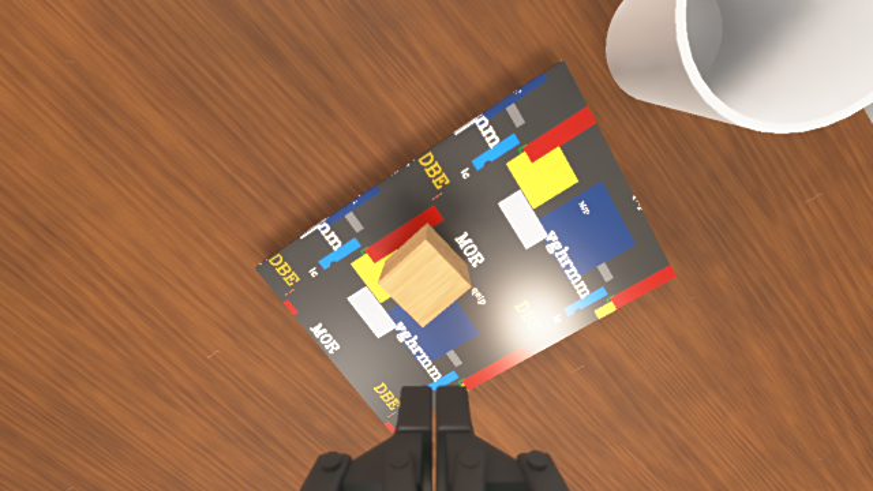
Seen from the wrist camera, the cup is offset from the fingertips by 149 millimetres to the right.
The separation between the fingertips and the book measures 131 millimetres.
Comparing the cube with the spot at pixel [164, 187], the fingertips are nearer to the cube.
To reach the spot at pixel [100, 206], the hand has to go left.
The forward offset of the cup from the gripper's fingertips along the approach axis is 113 millimetres.
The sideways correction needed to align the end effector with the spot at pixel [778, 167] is 197 millimetres to the right.
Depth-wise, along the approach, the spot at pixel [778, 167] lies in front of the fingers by 137 millimetres.
